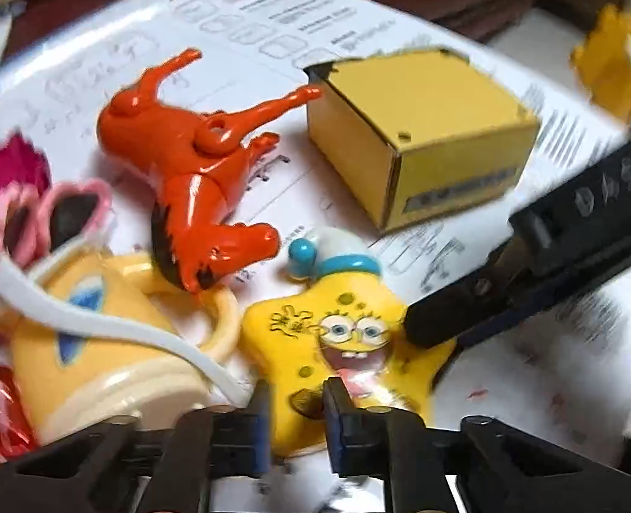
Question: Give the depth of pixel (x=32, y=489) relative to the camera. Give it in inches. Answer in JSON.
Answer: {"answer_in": 2.3}

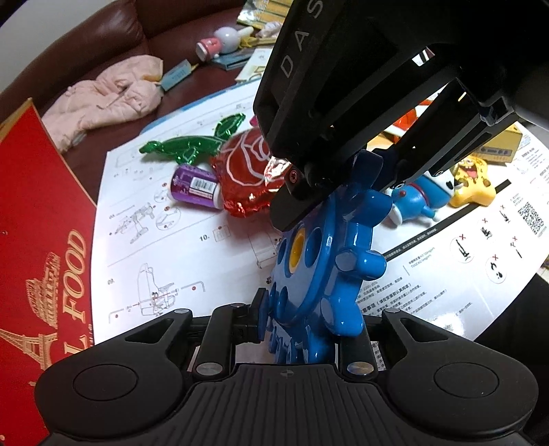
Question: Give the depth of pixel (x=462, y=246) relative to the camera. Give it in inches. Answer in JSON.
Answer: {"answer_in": 8.5}

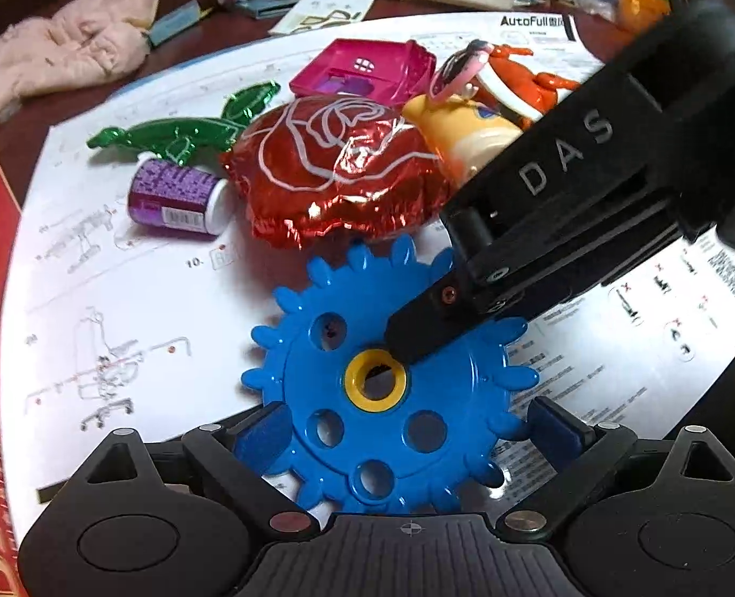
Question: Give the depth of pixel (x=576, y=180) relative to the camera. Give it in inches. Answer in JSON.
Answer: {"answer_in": 2.4}

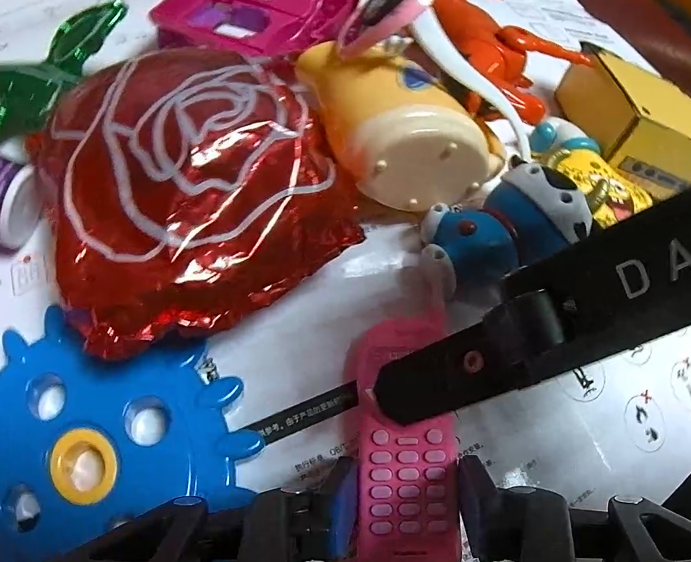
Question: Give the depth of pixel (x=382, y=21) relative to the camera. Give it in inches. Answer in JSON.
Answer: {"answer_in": 7.3}

